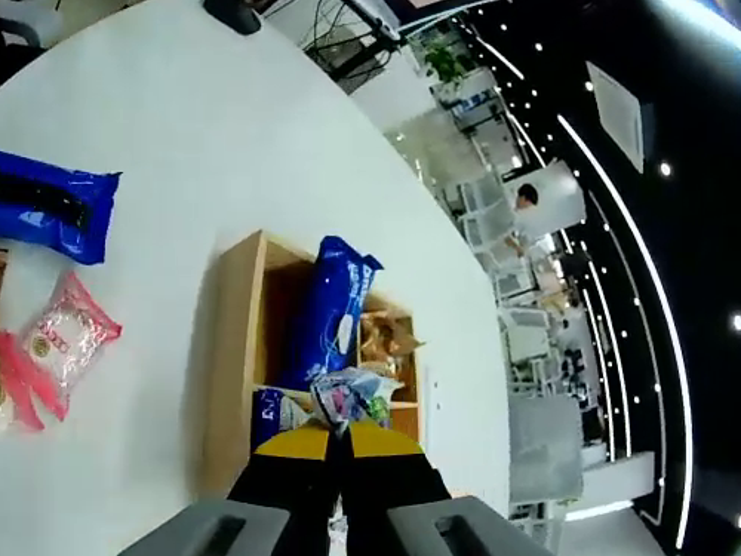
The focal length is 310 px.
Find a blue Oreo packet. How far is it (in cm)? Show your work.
Pixel: (323, 331)
Edge pixels: (301, 308), (358, 326)
Span in the image = √((358 − 301)² + (326 − 308)²) = 60 px
True span ≈ 4.2 cm
Depth = focal length × true span / span in the image = 310 × 4.2 / 60 = 21.7 cm
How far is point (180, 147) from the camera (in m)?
0.21
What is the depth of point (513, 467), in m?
0.86
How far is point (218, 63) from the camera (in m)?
0.27
